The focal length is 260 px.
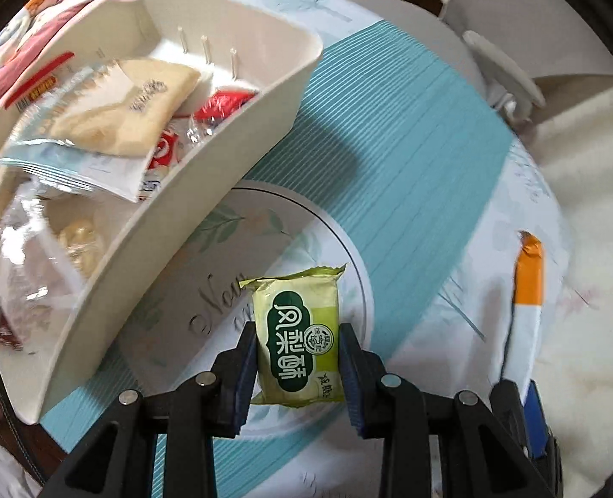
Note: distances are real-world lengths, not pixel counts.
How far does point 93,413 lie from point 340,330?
18.3cm

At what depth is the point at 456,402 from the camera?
2.36 inches

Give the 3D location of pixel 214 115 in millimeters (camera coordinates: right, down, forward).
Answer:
(-53, -78, 133)

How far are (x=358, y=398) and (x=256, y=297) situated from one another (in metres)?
0.054

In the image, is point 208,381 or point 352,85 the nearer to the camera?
point 208,381

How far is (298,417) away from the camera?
13.5cm

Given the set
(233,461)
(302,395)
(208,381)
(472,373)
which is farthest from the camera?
(472,373)

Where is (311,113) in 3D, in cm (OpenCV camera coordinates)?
(0.4, -9.0, 15.7)

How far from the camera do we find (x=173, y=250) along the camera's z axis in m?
0.124

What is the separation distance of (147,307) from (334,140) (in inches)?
6.00

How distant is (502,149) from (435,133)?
0.088m

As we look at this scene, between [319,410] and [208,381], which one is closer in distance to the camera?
[208,381]

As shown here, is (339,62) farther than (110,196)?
Yes

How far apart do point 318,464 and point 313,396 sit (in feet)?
0.307

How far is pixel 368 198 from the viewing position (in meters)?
0.156

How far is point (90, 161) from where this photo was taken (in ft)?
0.382

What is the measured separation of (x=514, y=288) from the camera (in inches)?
6.74

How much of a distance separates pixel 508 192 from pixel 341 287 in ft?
0.597

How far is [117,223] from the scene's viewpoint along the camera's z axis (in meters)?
0.130

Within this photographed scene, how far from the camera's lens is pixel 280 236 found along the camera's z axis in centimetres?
14.5

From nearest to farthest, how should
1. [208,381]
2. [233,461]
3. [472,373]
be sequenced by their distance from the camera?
[208,381] → [233,461] → [472,373]

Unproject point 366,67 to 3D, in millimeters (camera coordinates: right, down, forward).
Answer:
(49, -147, 171)

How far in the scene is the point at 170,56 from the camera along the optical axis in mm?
148
